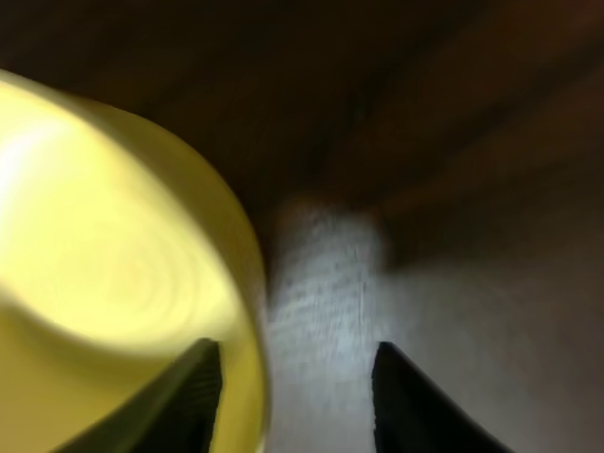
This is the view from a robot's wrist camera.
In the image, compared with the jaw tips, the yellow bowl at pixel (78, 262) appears higher.
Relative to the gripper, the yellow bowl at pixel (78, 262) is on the left.
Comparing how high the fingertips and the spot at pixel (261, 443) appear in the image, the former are higher.
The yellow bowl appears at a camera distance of 0.121 m.
